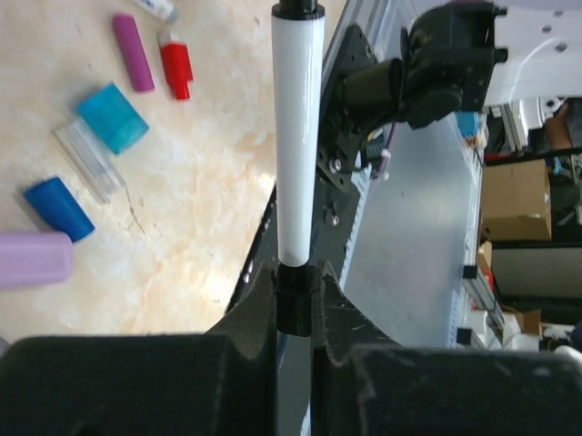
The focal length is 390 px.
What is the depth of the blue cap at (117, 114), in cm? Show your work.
Physical size ≈ 2.4 cm
Edges: (95, 133), (130, 104)
Size in pixels = sqrt((130 - 95)^2 + (133 - 104)^2) = 45 px
Depth = focal length * physical size / size in pixels = 390 * 2.4 / 45 = 20.8 cm
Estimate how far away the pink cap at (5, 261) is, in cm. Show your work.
Physical size ≈ 2.3 cm
Edges: (5, 232), (5, 287)
Size in pixels = 287 - 232 = 55 px
Depth = focal length * physical size / size in pixels = 390 * 2.3 / 55 = 16.3 cm
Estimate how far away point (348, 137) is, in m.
0.40
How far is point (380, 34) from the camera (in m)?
0.52
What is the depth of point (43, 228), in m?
0.19
